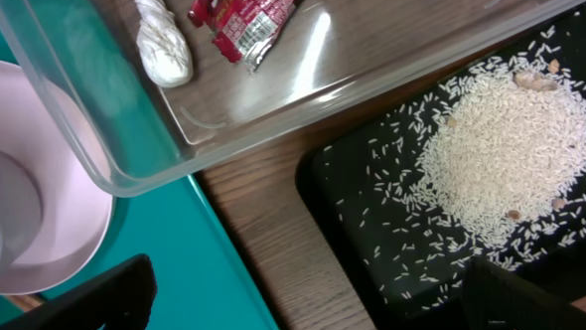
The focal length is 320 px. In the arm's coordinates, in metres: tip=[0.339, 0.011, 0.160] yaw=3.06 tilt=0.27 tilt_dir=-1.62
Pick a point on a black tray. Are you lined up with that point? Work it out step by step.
Black tray: pixel (580, 268)
Where the gripper would land: (309, 165)
Error right in the picture ≈ 0.213 m
Error up in the picture ≈ -0.076 m
Picture right, in the arm's axes = (cos(yaw), sin(yaw)) = (cos(3.06), sin(3.06)) = (-0.997, 0.082)
Picture up, in the arm's axes = (-sin(yaw), cos(yaw)) = (-0.082, -0.997)
Move = error right * picture right + error up * picture up = 0.213 * (-0.997, 0.082) + (-0.076) * (-0.082, -0.997) = (-0.206, 0.093) m
New position = tip + move = (0.339, 0.011) + (-0.206, 0.093) = (0.133, 0.104) m
Distance to move = sqrt((-0.206)^2 + 0.093^2) = 0.226 m
Lined up (within 0.02 m)? 0.226 >= 0.02, so no
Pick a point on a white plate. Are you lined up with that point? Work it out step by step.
White plate: pixel (28, 137)
Where the gripper would land: (309, 165)
Error right in the picture ≈ -0.229 m
Error up in the picture ≈ 0.020 m
Picture right, in the arm's axes = (cos(yaw), sin(yaw)) = (cos(3.06), sin(3.06)) = (-0.997, 0.082)
Picture up, in the arm's axes = (-sin(yaw), cos(yaw)) = (-0.082, -0.997)
Move = error right * picture right + error up * picture up = -0.229 * (-0.997, 0.082) + 0.020 * (-0.082, -0.997) = (0.227, -0.039) m
New position = tip + move = (0.339, 0.011) + (0.227, -0.039) = (0.566, -0.028) m
Distance to move = sqrt(0.227^2 + (-0.039)^2) = 0.230 m
Lined up (within 0.02 m)? 0.230 >= 0.02, so no
